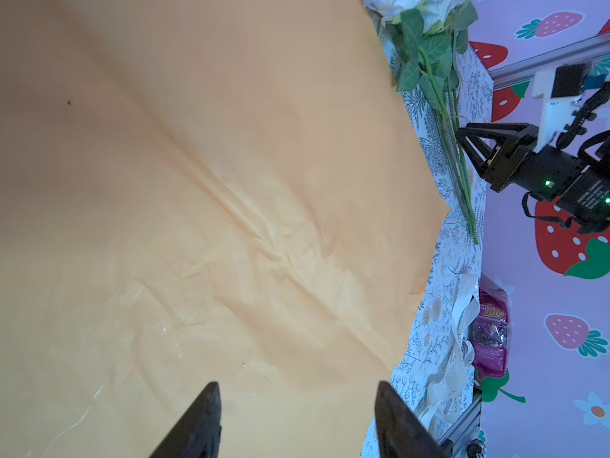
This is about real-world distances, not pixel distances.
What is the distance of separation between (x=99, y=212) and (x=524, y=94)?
0.827 meters

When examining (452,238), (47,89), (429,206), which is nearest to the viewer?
(47,89)

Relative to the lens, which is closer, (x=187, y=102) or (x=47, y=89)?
(x=47, y=89)

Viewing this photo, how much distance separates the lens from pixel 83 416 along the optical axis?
0.151 metres

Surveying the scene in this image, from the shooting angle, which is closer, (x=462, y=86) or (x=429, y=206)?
(x=429, y=206)

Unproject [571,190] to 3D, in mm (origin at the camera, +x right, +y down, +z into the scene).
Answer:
(307, -41, 324)

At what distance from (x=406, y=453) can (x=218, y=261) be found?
0.167 meters

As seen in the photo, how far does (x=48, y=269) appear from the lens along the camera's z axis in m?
0.141

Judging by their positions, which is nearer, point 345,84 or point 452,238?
point 345,84

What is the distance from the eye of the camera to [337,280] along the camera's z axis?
0.296 meters

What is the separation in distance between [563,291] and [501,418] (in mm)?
314

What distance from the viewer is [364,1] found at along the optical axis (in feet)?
1.019

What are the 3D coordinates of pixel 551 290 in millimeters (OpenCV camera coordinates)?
(527, 124, 593)

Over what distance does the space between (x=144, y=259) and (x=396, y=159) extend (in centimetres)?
31.4

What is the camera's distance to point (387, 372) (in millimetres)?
374

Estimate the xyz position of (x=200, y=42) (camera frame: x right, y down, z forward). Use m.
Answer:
(-0.072, -0.118, 0.190)

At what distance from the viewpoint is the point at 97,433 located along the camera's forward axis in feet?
0.512

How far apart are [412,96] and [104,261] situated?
1.325 feet

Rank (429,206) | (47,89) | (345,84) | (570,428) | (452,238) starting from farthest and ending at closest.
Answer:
(570,428), (452,238), (429,206), (345,84), (47,89)

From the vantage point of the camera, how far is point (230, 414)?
8.44 inches

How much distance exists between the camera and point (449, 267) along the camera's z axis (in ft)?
1.678

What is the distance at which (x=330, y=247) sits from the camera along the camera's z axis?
0.286 m

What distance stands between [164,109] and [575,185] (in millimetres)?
427
